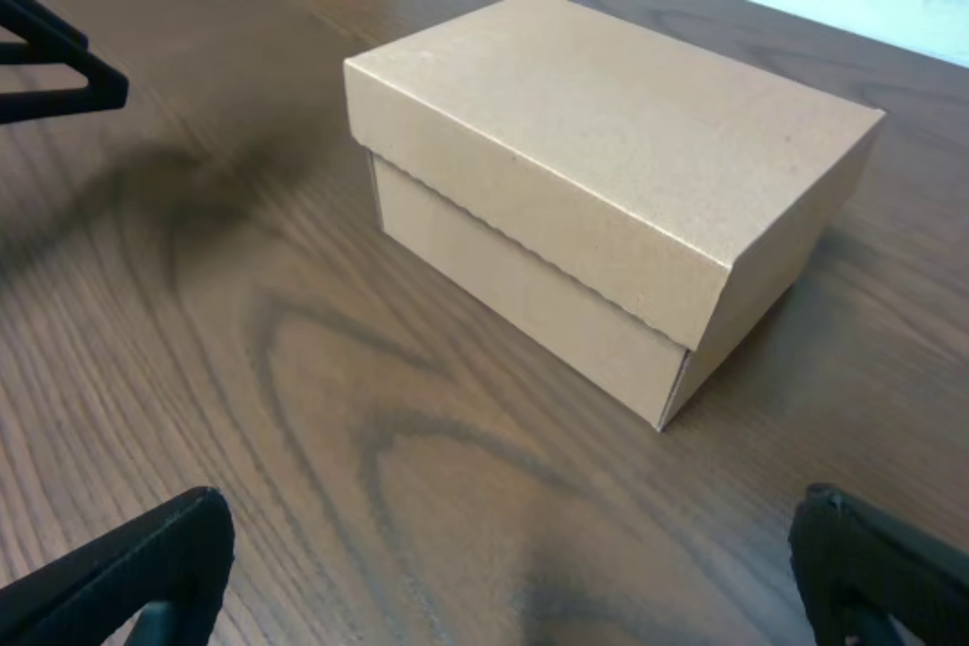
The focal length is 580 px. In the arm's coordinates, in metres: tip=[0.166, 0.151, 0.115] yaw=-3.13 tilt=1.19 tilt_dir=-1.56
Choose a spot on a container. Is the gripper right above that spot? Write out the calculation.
Container: pixel (600, 162)
Where the gripper would land: below the image
Offset right in the image ≈ 0.034 m
Offset up in the image ≈ 0.146 m
Image right, in the arm's axes = (cos(yaw), sin(yaw)) = (cos(-3.13), sin(-3.13)) = (-1.000, -0.012)
Image up, in the arm's axes = (-sin(yaw), cos(yaw)) = (0.012, -1.000)
Move = offset right * image right + offset up * image up = 0.034 * (-1.000, -0.012) + 0.146 * (0.012, -1.000) = (-0.032, -0.146) m
Target = tip + move = (0.166, 0.151) + (-0.032, -0.146) = (0.134, 0.005) m
Distance to move = sqrt((-0.032)^2 + (-0.146)^2) = 0.149 m
Lined up (within 0.02 m)? 0.149 >= 0.02, so no
